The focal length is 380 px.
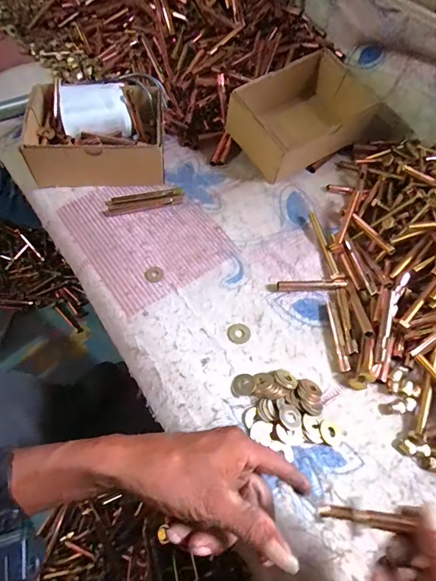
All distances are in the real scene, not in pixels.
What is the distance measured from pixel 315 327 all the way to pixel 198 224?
0.670 feet

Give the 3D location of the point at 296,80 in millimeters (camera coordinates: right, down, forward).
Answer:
(124, -334, 594)

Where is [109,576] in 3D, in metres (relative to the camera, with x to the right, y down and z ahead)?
(-0.179, 0.468, 0.623)

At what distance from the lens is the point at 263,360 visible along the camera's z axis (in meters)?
0.42

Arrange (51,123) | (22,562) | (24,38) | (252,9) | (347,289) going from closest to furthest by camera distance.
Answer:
(22,562) → (347,289) → (51,123) → (252,9) → (24,38)

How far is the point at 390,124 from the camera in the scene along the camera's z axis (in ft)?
2.04

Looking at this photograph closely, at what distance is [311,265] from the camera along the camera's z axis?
492 mm

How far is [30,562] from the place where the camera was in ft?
0.85

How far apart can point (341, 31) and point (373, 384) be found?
2.079 feet

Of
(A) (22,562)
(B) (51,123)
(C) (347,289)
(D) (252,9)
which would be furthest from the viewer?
(D) (252,9)

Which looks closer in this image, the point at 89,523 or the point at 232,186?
the point at 232,186

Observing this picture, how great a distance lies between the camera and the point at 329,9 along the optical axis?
0.68 m

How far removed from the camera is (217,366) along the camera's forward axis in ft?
1.35

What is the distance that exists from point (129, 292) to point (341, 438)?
278 millimetres

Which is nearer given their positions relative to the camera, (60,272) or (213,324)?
(213,324)

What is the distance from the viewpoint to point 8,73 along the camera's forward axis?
0.63 meters

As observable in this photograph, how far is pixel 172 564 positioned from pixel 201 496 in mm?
417

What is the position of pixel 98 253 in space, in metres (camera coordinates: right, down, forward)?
(-0.154, -0.048, 0.474)

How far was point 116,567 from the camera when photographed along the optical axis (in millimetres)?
621

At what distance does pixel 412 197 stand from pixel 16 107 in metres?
0.60

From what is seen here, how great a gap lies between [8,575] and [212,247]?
37.3cm

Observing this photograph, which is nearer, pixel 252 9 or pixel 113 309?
pixel 113 309

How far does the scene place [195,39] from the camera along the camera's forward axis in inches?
24.49
